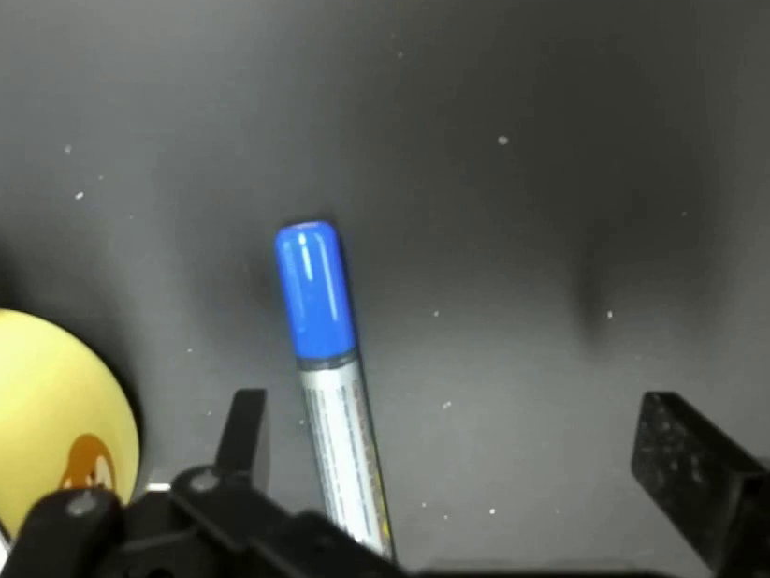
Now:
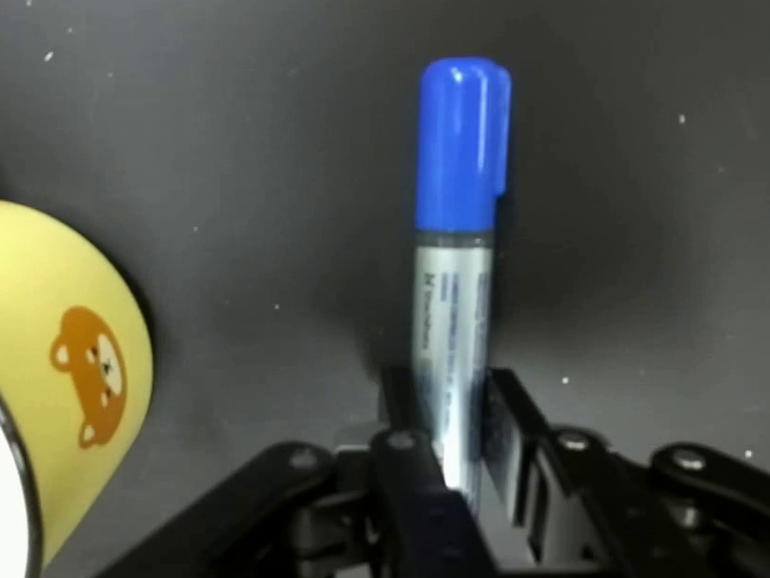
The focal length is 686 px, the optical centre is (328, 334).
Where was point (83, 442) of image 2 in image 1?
hidden
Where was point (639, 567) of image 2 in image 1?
on the gripper
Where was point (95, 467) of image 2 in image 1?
hidden
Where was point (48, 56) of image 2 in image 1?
[78, 195]
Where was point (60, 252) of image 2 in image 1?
[69, 370]
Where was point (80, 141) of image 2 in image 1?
[96, 269]
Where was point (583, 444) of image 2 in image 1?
on the gripper
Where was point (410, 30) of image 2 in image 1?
[383, 217]
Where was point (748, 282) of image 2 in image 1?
hidden
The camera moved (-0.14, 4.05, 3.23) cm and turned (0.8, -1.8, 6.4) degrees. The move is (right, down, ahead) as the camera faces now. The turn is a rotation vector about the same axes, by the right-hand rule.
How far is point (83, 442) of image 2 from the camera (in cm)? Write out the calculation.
Same point in image 1: hidden, so can't triangulate
Depth ≈ 13.6 cm
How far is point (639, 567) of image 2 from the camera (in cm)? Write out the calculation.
Same point in image 1: it moves with the camera, so can't triangulate
Depth ≈ 8.7 cm
